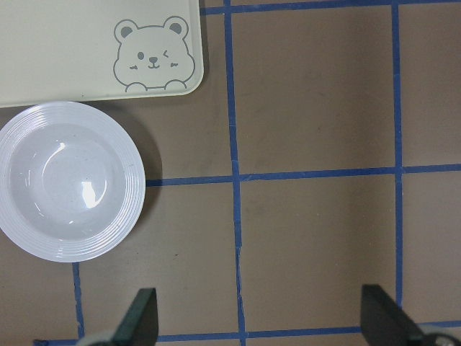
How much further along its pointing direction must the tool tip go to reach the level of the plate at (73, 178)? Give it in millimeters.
330 millimeters.
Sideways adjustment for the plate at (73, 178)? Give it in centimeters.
Left: 24.4 centimeters.
